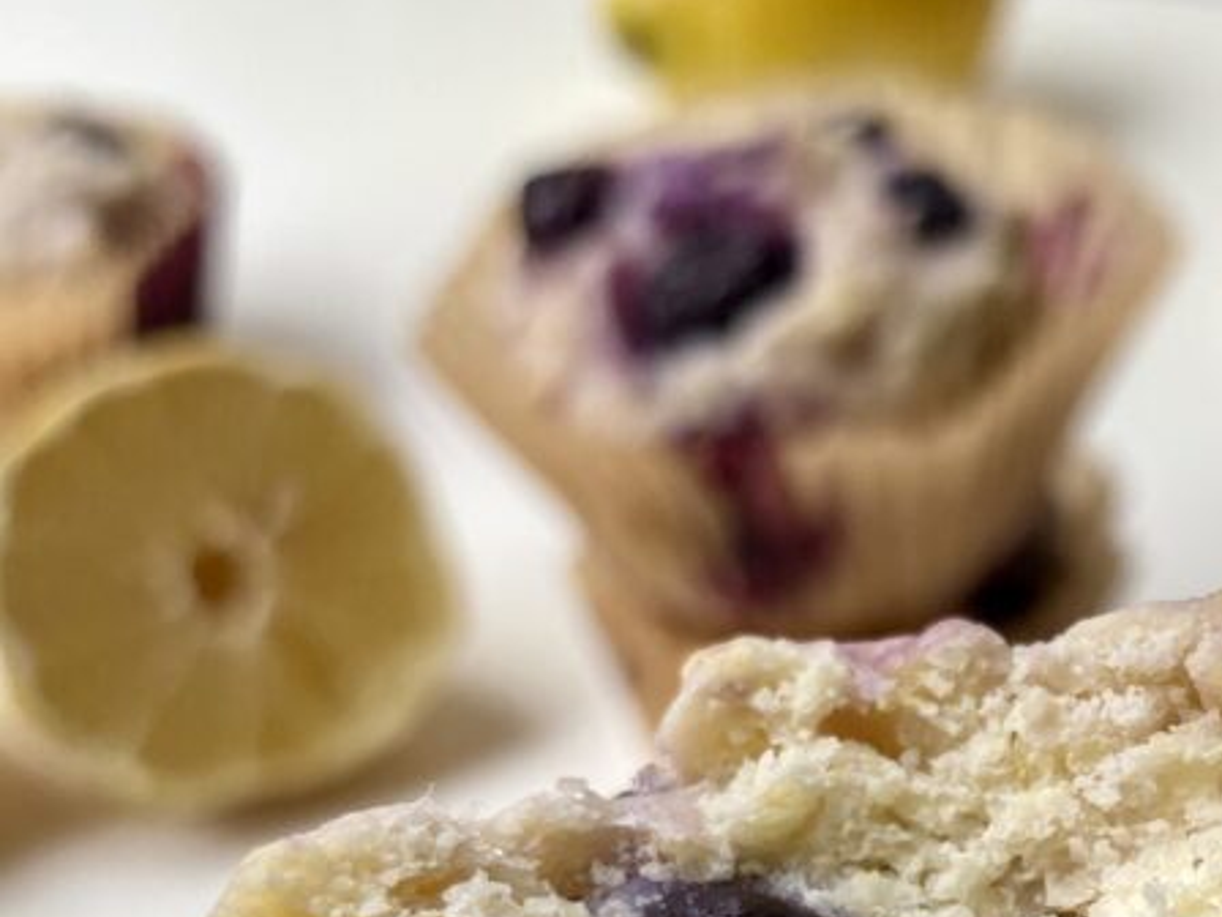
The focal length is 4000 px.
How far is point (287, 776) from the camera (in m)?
0.412
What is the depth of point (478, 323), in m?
0.422
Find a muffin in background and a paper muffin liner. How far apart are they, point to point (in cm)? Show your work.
Muffin in background: at (800, 347), depth ≈ 40.4 cm
Paper muffin liner: at (841, 468), depth ≈ 40.3 cm
Difference across the image ≈ 1.3 cm
Depth difference = 40.4 - 40.3 = 0.1 cm
Distance = √(difference across the image² + depth difference²) = √(1.3² + 0.1²) = 1.3 cm
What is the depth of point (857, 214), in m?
0.414
